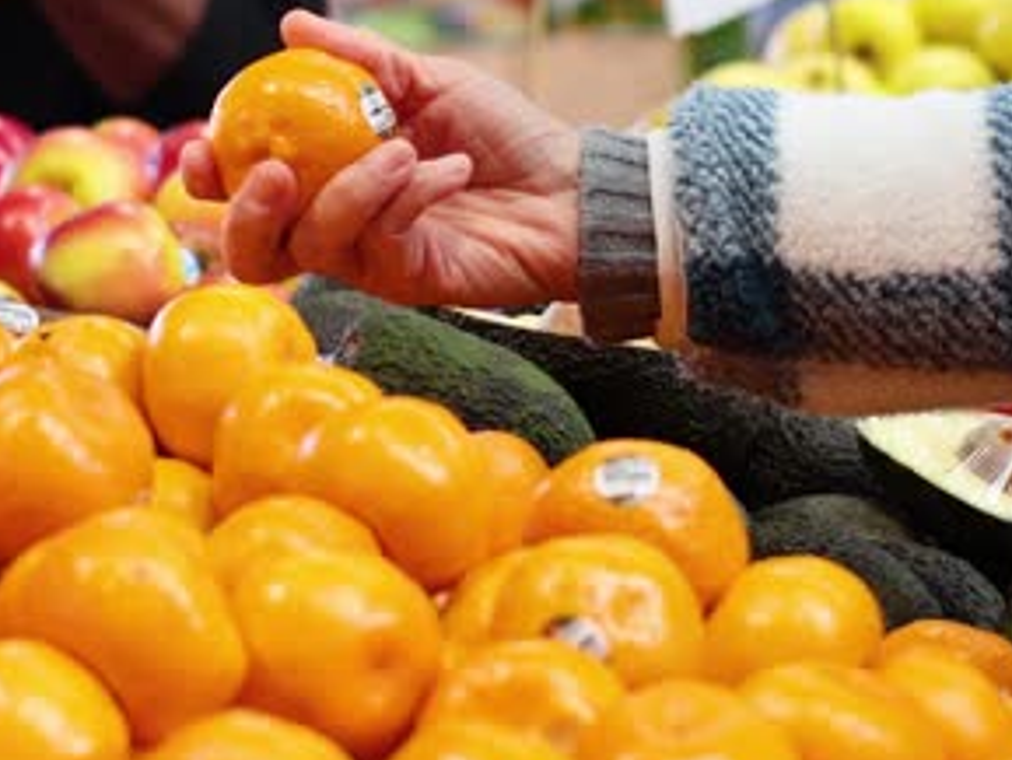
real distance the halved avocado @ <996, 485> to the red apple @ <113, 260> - 49.7 centimetres
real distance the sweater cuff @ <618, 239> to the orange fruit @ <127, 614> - 28.0 centimetres
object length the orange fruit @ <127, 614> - 6.5 centimetres
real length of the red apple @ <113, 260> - 7.2 centimetres
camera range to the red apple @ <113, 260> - 157.6 centimetres
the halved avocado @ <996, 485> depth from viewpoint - 126.0 centimetres
